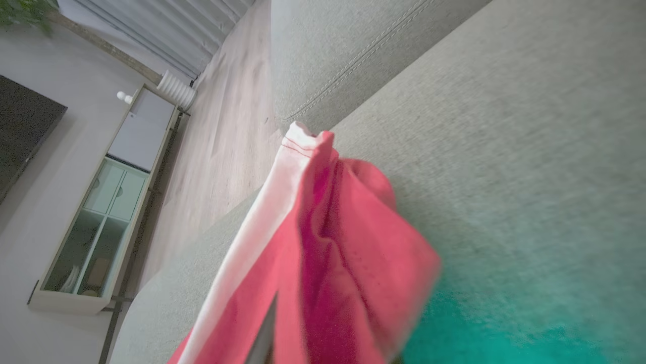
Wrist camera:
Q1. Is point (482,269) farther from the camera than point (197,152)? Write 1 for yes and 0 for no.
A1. 0

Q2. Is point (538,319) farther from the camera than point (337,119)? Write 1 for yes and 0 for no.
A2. 0

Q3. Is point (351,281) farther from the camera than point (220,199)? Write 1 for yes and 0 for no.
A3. 0

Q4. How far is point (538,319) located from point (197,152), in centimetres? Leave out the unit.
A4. 209.2

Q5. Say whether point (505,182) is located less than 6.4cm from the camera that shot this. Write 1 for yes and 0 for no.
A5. 0

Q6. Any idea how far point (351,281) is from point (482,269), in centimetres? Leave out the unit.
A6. 4.5

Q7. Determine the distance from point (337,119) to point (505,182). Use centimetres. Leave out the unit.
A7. 25.4

